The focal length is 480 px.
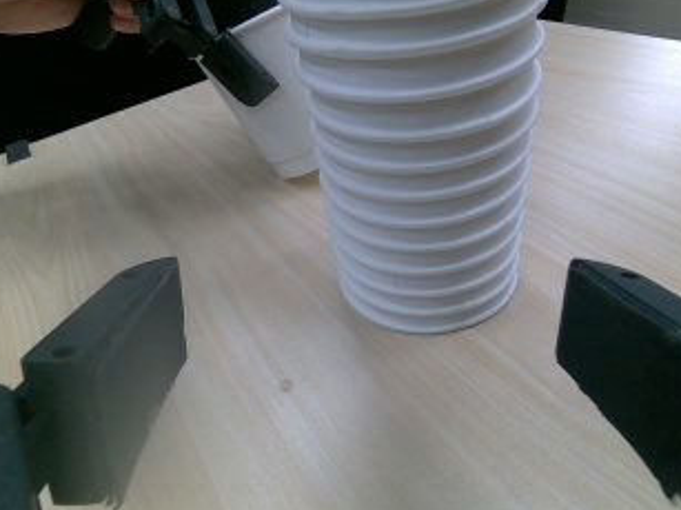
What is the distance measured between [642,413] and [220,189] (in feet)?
0.989

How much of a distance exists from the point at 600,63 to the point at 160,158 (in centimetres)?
37.4

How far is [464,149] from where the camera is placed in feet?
0.523

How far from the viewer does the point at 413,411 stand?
18.6 centimetres

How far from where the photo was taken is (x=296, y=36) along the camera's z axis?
15.8cm

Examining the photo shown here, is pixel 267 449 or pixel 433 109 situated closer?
pixel 433 109

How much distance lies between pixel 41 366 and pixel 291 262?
0.664ft

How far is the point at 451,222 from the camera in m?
0.175

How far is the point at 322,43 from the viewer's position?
0.147 m

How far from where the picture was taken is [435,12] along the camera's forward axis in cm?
13.2

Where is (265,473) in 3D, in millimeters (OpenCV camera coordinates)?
(-28, 80, 175)

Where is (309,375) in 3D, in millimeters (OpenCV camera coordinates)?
(-13, 51, 205)

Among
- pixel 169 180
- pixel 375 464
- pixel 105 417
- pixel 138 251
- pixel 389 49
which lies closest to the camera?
pixel 105 417

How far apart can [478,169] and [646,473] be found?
113 mm

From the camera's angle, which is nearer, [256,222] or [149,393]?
[149,393]

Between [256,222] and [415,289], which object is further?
[256,222]

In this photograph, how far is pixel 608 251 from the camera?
0.784 feet

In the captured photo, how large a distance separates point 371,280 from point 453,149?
0.068 metres

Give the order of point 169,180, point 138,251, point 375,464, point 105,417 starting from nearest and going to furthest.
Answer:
point 105,417 → point 375,464 → point 138,251 → point 169,180

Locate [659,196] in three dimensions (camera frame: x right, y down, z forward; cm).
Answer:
(17.4, -3.2, 26.5)

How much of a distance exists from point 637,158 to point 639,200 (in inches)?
1.77

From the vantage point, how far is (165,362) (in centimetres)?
8.9

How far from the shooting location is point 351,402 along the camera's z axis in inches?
7.59
